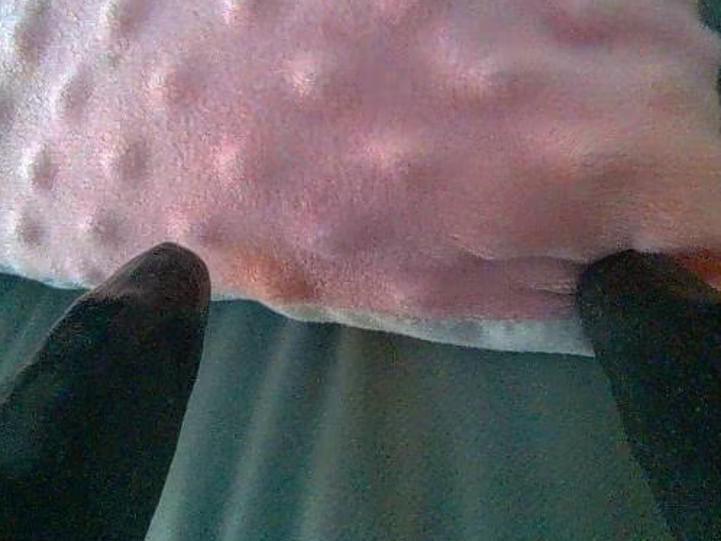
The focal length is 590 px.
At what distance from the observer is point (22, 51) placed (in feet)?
0.392

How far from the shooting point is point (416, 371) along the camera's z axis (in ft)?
0.416

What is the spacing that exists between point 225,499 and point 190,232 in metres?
0.057

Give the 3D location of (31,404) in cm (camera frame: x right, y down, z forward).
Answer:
(-3.4, 1.4, 6.1)

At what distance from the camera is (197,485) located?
0.127 meters

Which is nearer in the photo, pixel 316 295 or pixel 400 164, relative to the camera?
pixel 400 164

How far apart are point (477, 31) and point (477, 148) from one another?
0.017 metres

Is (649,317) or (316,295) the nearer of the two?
(649,317)

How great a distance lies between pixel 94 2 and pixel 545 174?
0.090 metres

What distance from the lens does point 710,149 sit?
3.30 inches

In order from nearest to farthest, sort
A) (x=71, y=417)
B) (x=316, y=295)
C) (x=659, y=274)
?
1. (x=71, y=417)
2. (x=659, y=274)
3. (x=316, y=295)

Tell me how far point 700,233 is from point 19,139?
0.132 metres

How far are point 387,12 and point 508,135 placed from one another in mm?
26

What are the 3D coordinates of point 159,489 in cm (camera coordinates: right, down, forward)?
(-2.7, 3.0, 8.1)

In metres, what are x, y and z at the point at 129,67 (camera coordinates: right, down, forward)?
(-0.042, -0.037, 0.105)

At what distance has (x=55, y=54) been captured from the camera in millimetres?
116

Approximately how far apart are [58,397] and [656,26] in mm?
97

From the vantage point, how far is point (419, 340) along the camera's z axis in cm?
12.6

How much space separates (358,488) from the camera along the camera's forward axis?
11.8 cm

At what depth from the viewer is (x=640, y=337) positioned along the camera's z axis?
8.1 centimetres

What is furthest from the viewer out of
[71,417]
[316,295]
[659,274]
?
[316,295]

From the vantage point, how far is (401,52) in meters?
0.086

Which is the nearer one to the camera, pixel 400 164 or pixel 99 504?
pixel 99 504
